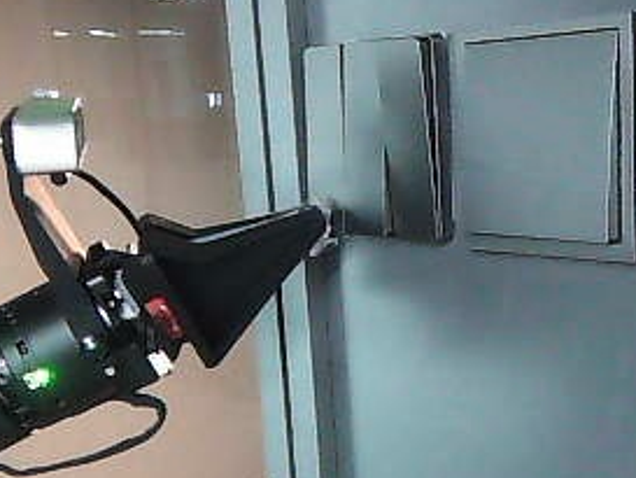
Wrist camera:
What's the camera depth reading for point (x=33, y=376)?
a) 89.8 centimeters
b) 46.3 centimeters
b)
Is point (x=329, y=350) set back farther from the camera than point (x=45, y=369)?
a) Yes
b) No
a)
Depth to point (x=299, y=225), please.
a) 18.7 centimeters
b) 49.5 centimeters
c) 30.4 centimeters
b)
Point (x=26, y=185) is how far from the camera?
a) 21.9 centimeters
b) 45.0 centimeters
b)
what depth is point (x=238, y=257) at
a) 48.1 centimeters
b) 78.1 centimeters
c) 205.5 centimeters
d) 126.7 centimeters
a)
What distance is there between point (x=26, y=185) and point (x=33, y=376)?
a) 4.0 centimeters
b) 2.0 centimeters
c) 8.0 centimeters
c)
How far would I have to move to get from point (x=329, y=350) to point (x=376, y=38) in a straight line?
a) 8.7 centimeters
b) 16.5 centimeters
b)
